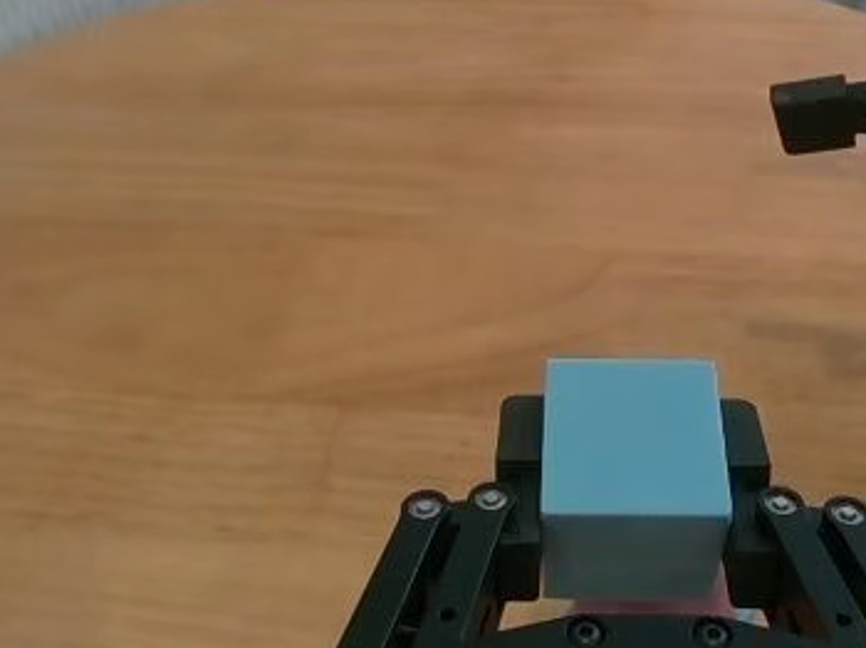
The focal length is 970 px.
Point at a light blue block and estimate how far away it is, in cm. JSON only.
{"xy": [637, 503], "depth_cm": 14.8}
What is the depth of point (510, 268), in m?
0.33
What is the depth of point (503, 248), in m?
0.34
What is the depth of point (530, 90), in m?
0.42
